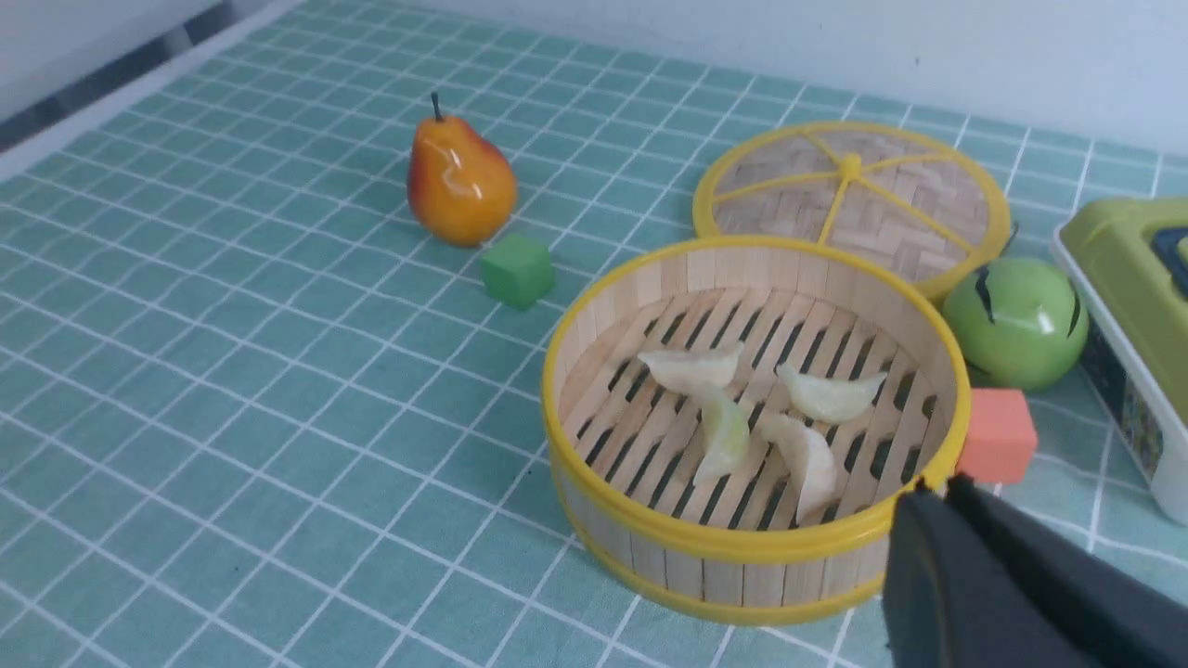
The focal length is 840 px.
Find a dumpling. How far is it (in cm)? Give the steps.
Position in the image: (682, 369)
Edge pixels: (652, 374), (737, 365)
Apparent span = sqrt((737 - 652)**2 + (374 - 365)**2) = 85 px
True span ~ 4.8 cm
Distance = focal length * true span / apparent span = 840 * 4.8 / 85 = 47.4 cm
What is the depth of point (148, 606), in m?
0.447
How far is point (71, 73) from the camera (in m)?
0.897
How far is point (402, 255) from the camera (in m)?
0.647
